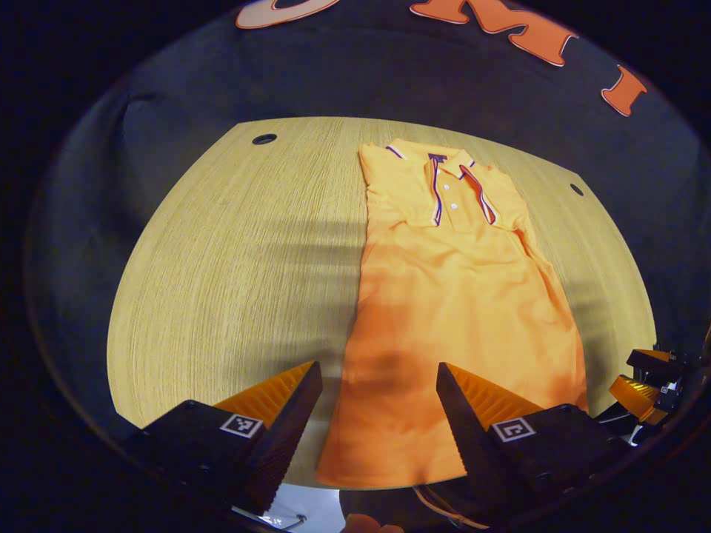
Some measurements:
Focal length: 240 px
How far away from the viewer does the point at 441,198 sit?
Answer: 33.2 cm
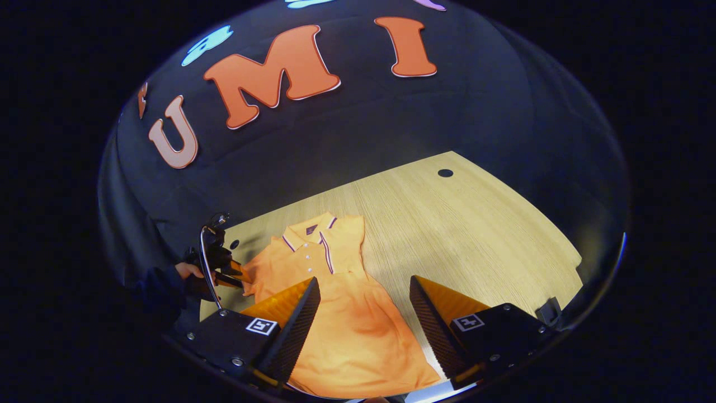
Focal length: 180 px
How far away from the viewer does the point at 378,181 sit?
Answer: 60.7 cm
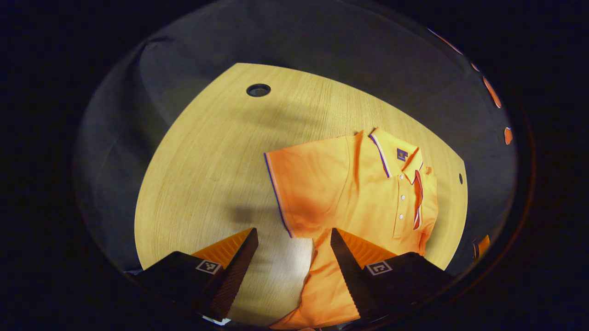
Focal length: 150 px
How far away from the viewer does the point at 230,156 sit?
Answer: 22.5 cm
